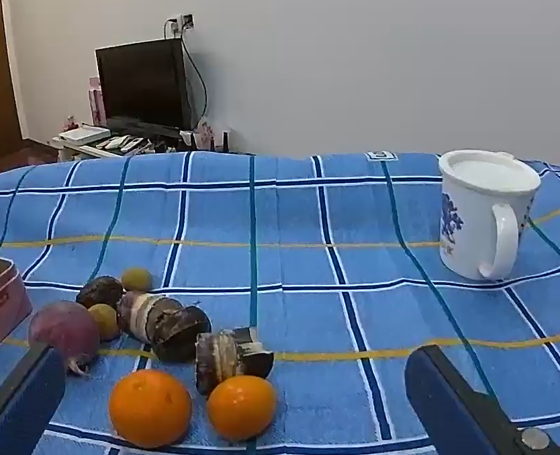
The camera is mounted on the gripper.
**Question:** How far is pixel 111,350 from me, looking through this camera?
A: 0.153 m
B: 0.274 m
**Answer:** B: 0.274 m

**Question:** How much is the distance from pixel 203,297 to pixel 111,350?
A: 0.090 m
B: 0.911 m
C: 0.195 m
D: 0.422 m
**Answer:** A: 0.090 m

**Question:** Identify whichever of pixel 203,297 and pixel 166,172 lies farther from the camera.
A: pixel 166,172
B: pixel 203,297
**Answer:** A: pixel 166,172

